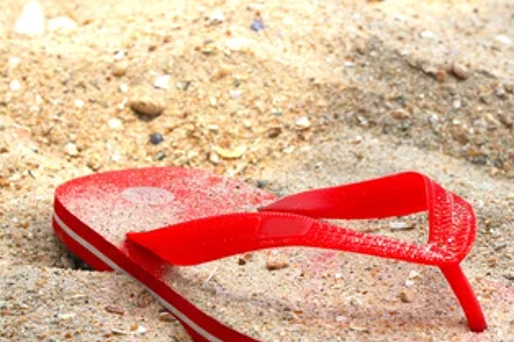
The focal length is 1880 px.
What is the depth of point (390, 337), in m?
0.70
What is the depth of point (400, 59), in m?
0.98
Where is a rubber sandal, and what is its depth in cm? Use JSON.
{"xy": [338, 290], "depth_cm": 74.0}
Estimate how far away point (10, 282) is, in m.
0.77
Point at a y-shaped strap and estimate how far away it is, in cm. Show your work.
Location: (334, 238)
Edge pixels: (128, 234), (475, 231)
Size in pixels = sqrt((475 - 128)^2 + (234 - 231)^2) = 347 px
Physical size: about 13.7 cm
Depth = focal length * physical size / size in pixels = 1880 * 13.7 / 347 = 74.2 cm
